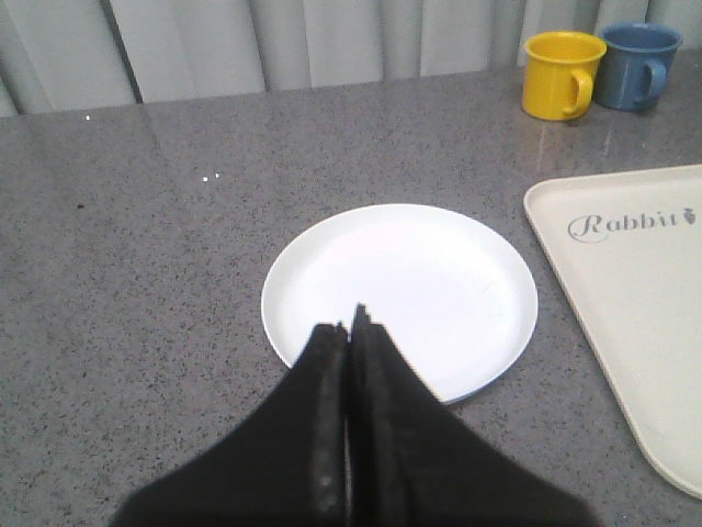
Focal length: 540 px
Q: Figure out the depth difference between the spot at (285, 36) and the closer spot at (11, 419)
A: 302 millimetres
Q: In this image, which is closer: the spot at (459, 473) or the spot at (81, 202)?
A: the spot at (459, 473)
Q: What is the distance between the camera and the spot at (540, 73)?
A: 543 millimetres
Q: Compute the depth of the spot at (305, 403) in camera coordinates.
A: 83 millimetres
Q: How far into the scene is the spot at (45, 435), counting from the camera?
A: 326 millimetres
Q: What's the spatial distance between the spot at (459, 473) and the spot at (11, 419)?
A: 361 millimetres
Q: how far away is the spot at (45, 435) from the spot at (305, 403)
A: 315 millimetres
